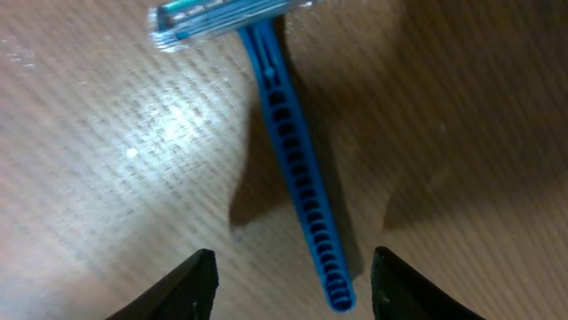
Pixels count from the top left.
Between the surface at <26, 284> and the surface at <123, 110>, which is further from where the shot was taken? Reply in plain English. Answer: Looks like the surface at <26, 284>.
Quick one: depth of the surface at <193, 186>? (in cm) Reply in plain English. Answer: I'd estimate 10.1 centimeters.
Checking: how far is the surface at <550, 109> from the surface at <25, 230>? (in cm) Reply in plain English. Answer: 18.9 centimeters
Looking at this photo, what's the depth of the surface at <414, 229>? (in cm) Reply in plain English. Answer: I'd say 10.7 centimeters.
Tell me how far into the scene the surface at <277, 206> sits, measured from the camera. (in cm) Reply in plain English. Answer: Around 10.4 centimeters.
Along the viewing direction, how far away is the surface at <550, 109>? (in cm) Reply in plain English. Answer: 8.9 centimeters from the camera.
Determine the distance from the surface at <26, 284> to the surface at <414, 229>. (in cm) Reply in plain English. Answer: Best guess: 16.1 centimeters.
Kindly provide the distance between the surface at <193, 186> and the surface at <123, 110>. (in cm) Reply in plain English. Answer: ~3.3 centimeters
